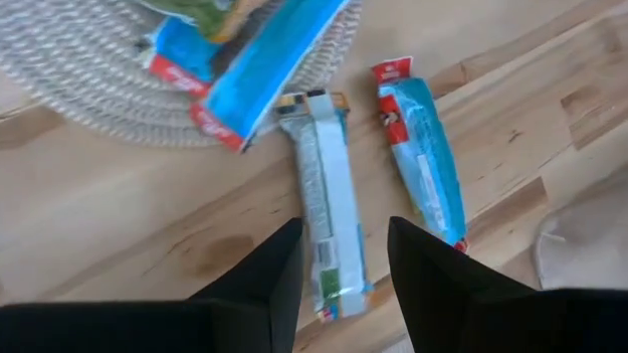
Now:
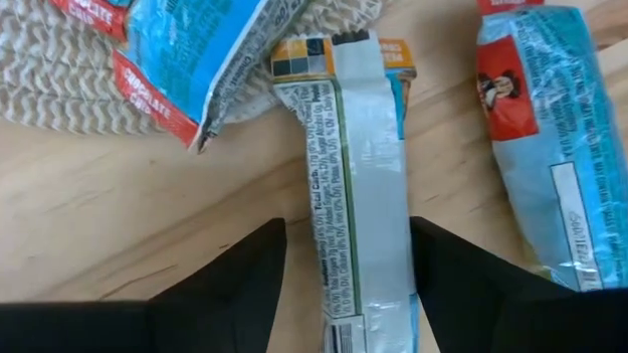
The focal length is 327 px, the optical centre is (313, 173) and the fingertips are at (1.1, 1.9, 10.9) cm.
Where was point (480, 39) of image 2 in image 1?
[379, 94]
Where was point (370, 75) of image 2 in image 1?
[328, 113]
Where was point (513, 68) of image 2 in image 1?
[396, 109]
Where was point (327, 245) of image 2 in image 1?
[313, 200]
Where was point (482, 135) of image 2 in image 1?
[386, 142]
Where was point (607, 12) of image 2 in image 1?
[442, 77]
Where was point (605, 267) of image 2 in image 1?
[443, 203]
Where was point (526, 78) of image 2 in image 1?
[401, 113]
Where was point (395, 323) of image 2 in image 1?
[350, 239]
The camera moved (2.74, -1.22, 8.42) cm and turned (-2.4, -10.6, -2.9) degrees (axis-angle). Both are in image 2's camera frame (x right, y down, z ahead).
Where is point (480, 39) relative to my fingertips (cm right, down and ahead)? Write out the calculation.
Match in image 1: (379, 94)
Lens distortion: small
Corrected for the turn = (379, 94) rotated by (2.4, 10.6, 2.9) degrees = (451, 79)
Shift in y = 79 - 39 = 40 px
Pixels from centre = 79 - 173 = -94 px
Depth = (focal length × move down - pixels from centre × move ahead) / shift = (327 × (-1.22) - (-94) × 8.42) / 40 = (-398.94 - (-791.48)) / 40 = 392.54 / 40 = 9.8 cm
Right of the camera = (x - centre x) × depth / focal length = (480 - 313) × 9.8 / 327 = 5.0 cm
Down from the camera = (y - centre y) × depth / focal length = (39 - 173) × 9.8 / 327 = -4.0 cm
Offset = (right, down, depth) - fingertips = (5.0, -4.0, 9.8) - (1.1, 1.9, 10.9) = (3.9, -5.9, -1.1) cm
Between the fingers? no
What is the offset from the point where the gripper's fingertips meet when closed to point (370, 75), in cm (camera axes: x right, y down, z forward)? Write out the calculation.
Match in image 1: (328, 113)
Lens distortion: small
Corrected for the turn = (328, 113) rotated by (2.4, 10.6, 2.9) degrees = (394, 99)
Shift in x = 394 - 370 = 24 px
Pixels from centre = 394 - 313 = 81 px
Depth = (focal length × move right - pixels from centre × move ahead) / shift = (327 × 2.74 - 81 × 8.42) / 24 = (895.98 - 682.02) / 24 = 213.96 / 24 = 8.9 cm
Right of the camera = (x - centre x) × depth / focal length = (370 - 313) × 8.9 / 327 = 1.6 cm
Down from the camera = (y - centre y) × depth / focal length = (75 - 173) × 8.9 / 327 = -2.7 cm
Offset = (right, down, depth) - fingertips = (1.6, -2.7, 8.9) - (1.1, 1.9, 10.9) = (0.5, -4.6, -2.0) cm
Between the fingers? no
